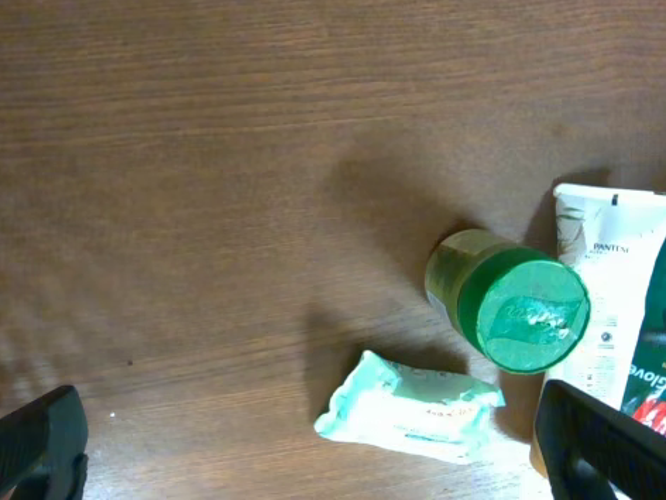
> Sweeping upward from the bottom border of the picture, would the green-lidded jar be reached after the green packet at (412, 410)?
yes
> Would tapping the green-lidded jar from the right move it closer to the middle of the image?
yes
> Which vertical line of a 3x3 composition grid lies farther from the green-lidded jar: right or left?
left
